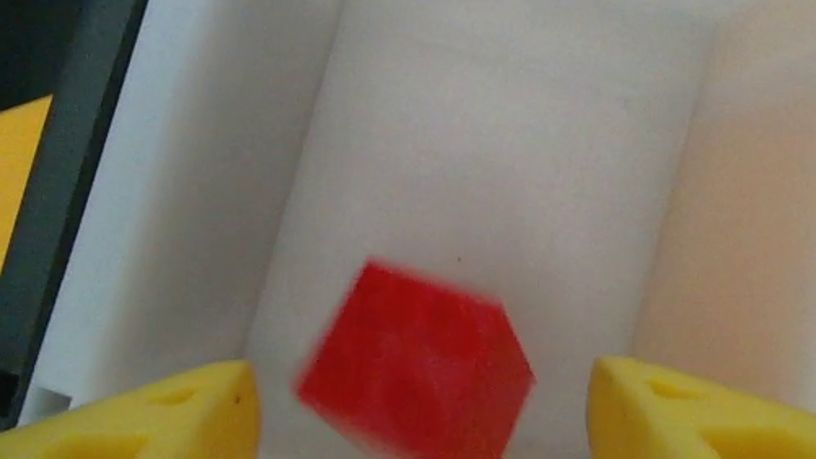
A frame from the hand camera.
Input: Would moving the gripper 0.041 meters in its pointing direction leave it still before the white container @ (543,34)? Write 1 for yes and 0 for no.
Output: 1
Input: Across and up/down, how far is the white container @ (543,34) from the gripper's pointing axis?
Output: 33 millimeters right, 25 millimeters up.
